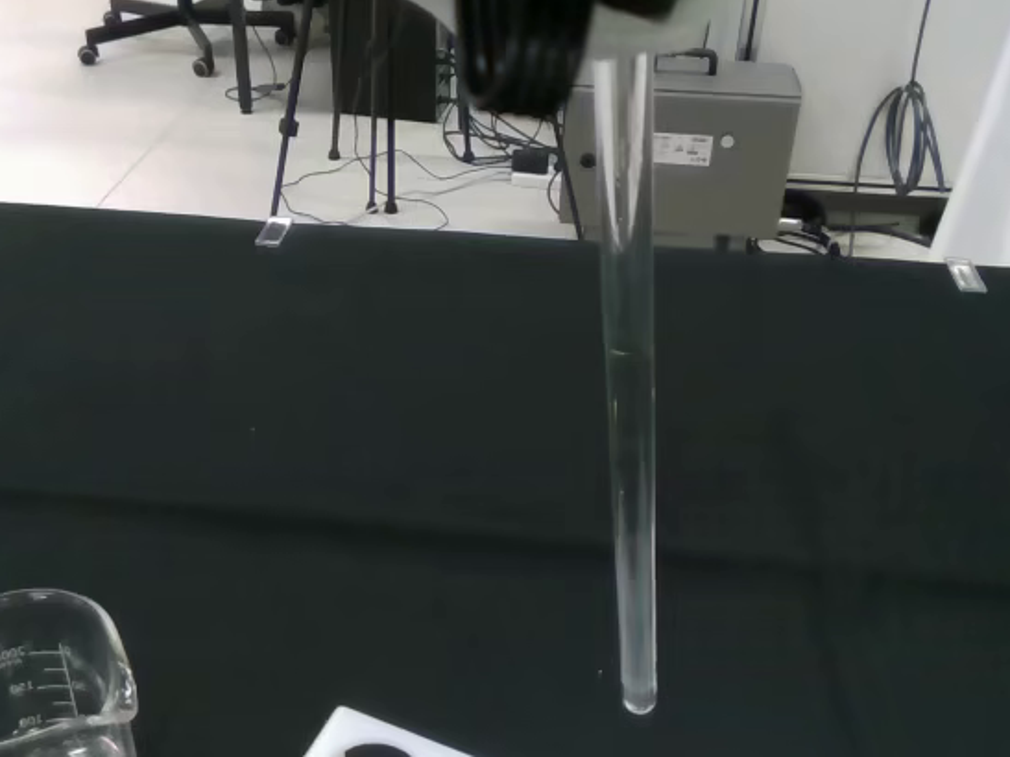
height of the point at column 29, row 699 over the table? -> 0.053 m.
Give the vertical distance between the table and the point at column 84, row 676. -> 0.064 m.
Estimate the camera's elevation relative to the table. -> 0.374 m.
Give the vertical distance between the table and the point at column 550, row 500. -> 0.000 m.
